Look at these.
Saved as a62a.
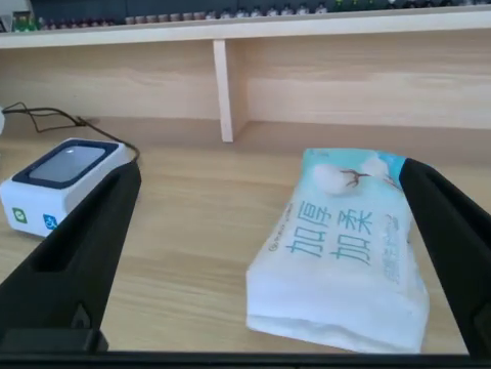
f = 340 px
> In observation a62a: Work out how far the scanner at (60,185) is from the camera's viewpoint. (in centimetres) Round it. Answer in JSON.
{"estimate_cm": 32}
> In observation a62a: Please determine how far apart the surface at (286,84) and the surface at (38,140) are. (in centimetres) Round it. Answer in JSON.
{"estimate_cm": 45}
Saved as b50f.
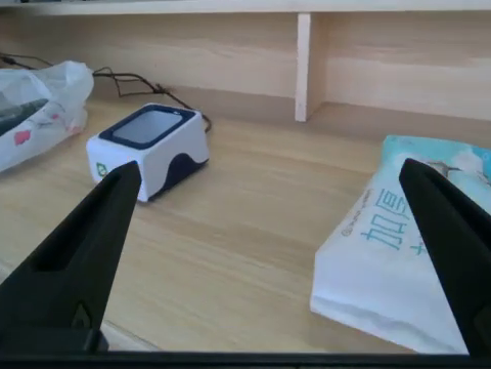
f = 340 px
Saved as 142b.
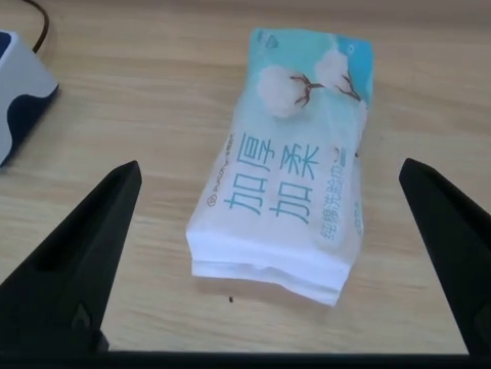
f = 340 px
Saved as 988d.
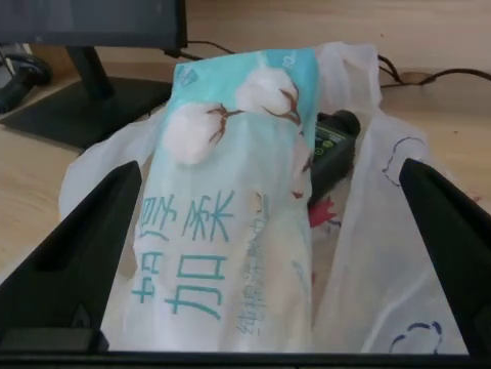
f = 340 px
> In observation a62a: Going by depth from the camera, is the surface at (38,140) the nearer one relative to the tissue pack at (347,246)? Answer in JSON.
{"estimate": false}
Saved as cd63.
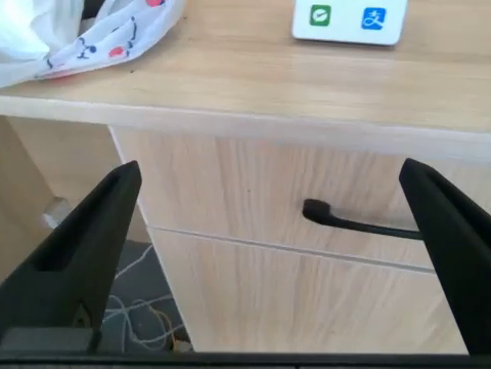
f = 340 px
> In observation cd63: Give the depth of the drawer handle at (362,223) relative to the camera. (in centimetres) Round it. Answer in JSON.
{"estimate_cm": 26}
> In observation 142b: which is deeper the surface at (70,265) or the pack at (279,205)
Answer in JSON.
{"estimate": "pack at (279,205)"}
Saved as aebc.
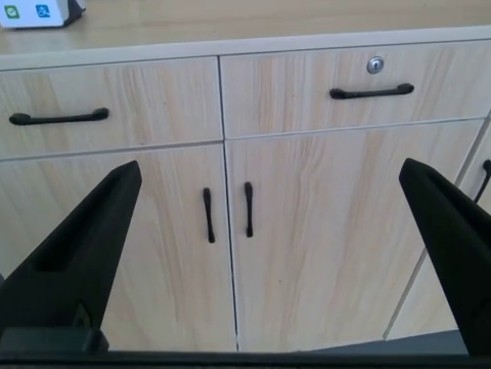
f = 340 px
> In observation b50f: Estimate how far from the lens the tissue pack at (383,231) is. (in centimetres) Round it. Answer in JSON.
{"estimate_cm": 21}
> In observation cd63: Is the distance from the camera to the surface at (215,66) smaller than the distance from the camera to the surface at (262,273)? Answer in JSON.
{"estimate": true}
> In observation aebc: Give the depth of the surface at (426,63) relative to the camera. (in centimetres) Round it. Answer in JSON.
{"estimate_cm": 48}
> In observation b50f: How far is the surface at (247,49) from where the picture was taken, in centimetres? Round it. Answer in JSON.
{"estimate_cm": 60}
